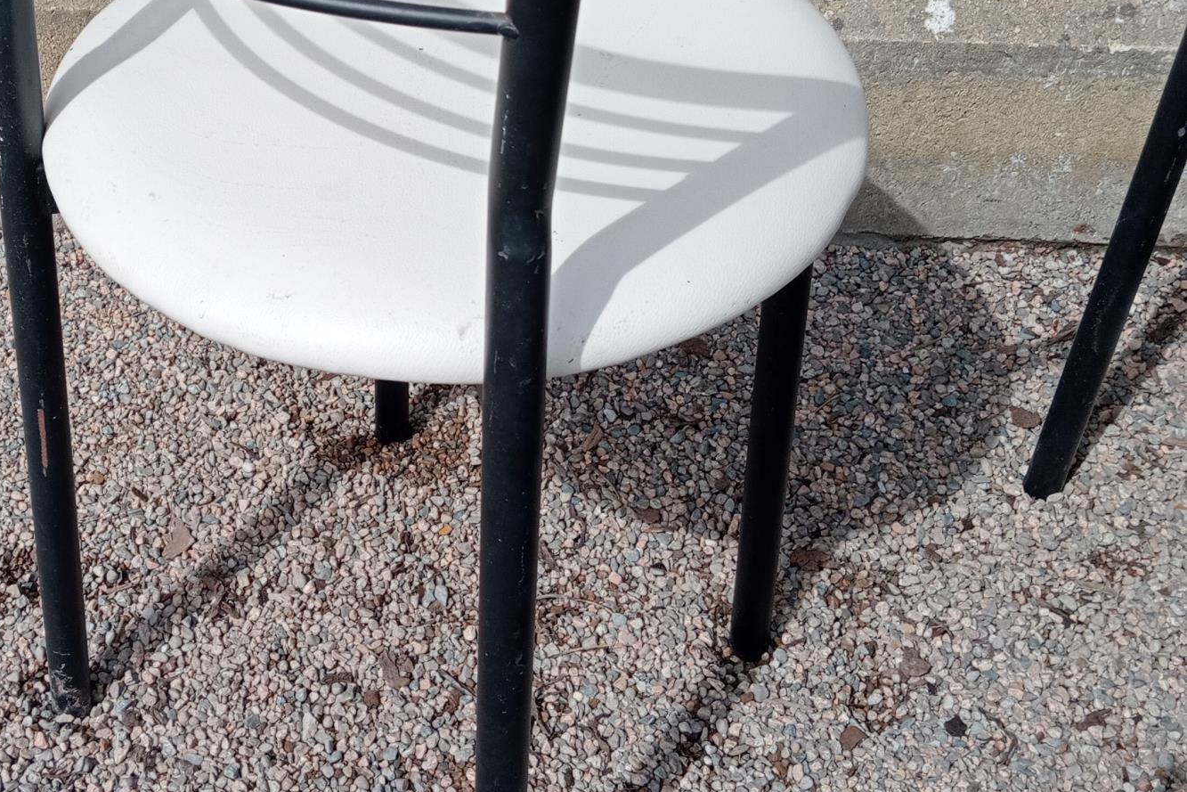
### Find out if the round seat cushion at pixel (400, 148) is farther than 7 ft from the camera
Nope

### how far apart the chair's back leg at pixel (526, 281) and the round seat cushion at pixel (400, 148)
Around 0.7 ft

### the depth at the chair's back leg at pixel (526, 281)?
Around 3.7 ft

### Checking: how far is the surface at (191, 292) from my camera right now?
Around 4.0 ft

### Which is the far one, the surface at (353, 283) or the surface at (206, 684)?
The surface at (206, 684)

